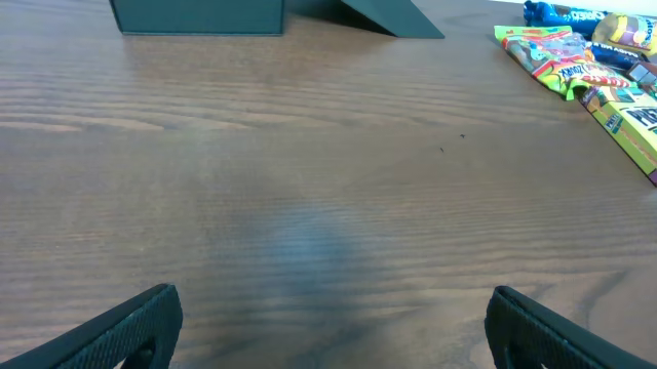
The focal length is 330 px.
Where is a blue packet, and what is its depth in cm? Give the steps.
Pixel: (546, 14)
Endpoints: (524, 14), (596, 25)
Size in pixels = √((596 − 524)² + (25 − 14)²) = 73 px
Real size ≈ 12.5 cm
Distance = focal length × real size ÷ size in pixels = 330 × 12.5 ÷ 73 = 56.5 cm
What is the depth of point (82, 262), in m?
0.20
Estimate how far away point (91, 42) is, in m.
0.34
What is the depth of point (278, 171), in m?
0.28
